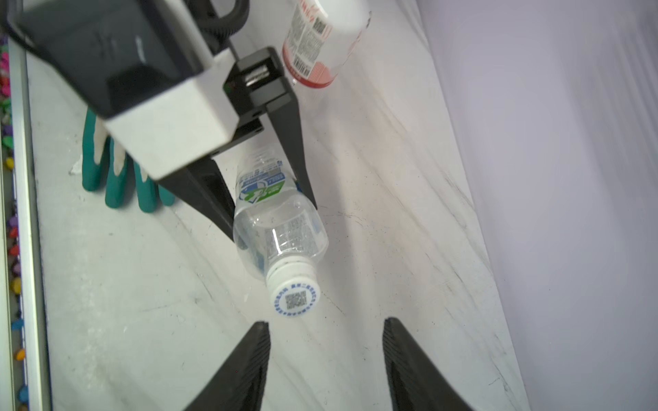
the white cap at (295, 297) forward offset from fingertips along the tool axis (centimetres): 2.7
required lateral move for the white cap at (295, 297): left
